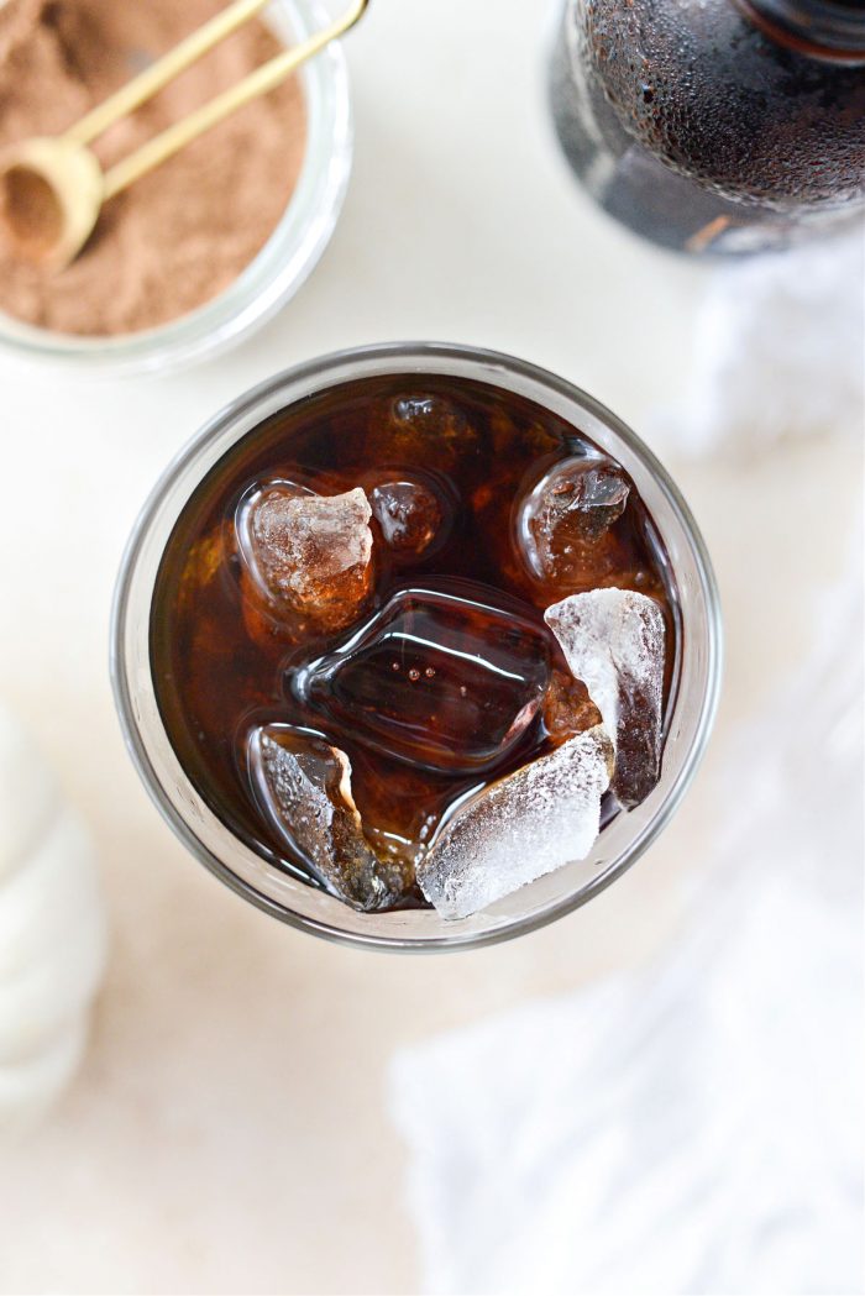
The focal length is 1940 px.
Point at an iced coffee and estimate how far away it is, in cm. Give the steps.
Location: (418, 641)
Opposite edges: (336, 386), (499, 898)
Size in the image = √((499 − 336)² + (898 − 386)²) = 537 px
Real size ≈ 7.8 cm
Depth = focal length × real size / size in the image = 1940 × 7.8 / 537 = 28.2 cm
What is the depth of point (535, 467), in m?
0.28
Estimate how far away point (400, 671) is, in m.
0.28
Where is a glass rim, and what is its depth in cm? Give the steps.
Location: (358, 368)
Opposite edges: (307, 363), (524, 933)
Size in the image = √((524 − 307)² + (933 − 363)²) = 610 px
Real size ≈ 8.6 cm
Depth = focal length × real size / size in the image = 1940 × 8.6 / 610 = 27.4 cm
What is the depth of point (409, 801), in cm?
28.1
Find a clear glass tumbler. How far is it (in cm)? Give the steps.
Location: (298, 893)
Opposite edges: (116, 696), (718, 618)
Size in the image = √((718 − 116)² + (696 − 618)²) = 607 px
Real size ≈ 8.7 cm
Depth = focal length × real size / size in the image = 1940 × 8.7 / 607 = 27.8 cm
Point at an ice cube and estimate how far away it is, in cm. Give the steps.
Location: (435, 678)
Opposite edges: (299, 693), (546, 667)
Size in the image = √((546 − 299)² + (693 − 667)²) = 248 px
Real size ≈ 3.6 cm
Depth = focal length × real size / size in the image = 1940 × 3.6 / 248 = 28.2 cm
